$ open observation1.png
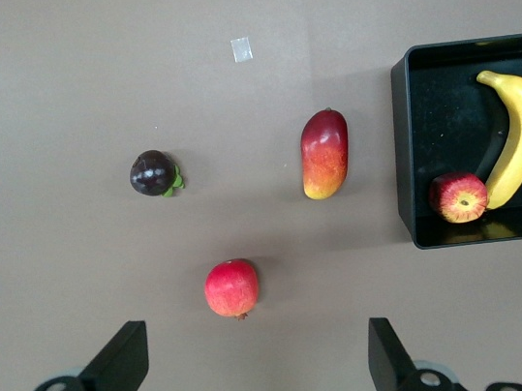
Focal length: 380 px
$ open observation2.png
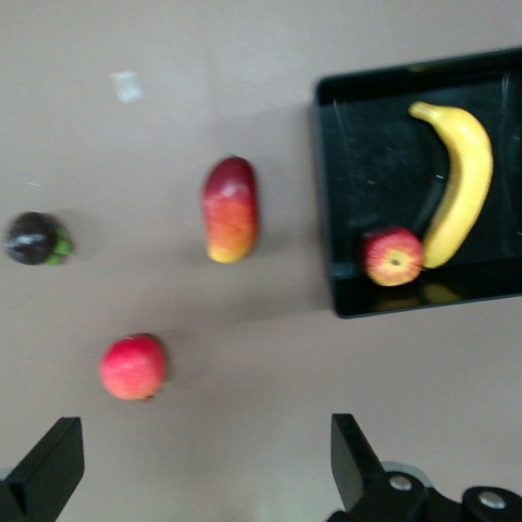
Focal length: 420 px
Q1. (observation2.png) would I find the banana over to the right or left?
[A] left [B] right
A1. B

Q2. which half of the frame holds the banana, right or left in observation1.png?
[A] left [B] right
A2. B

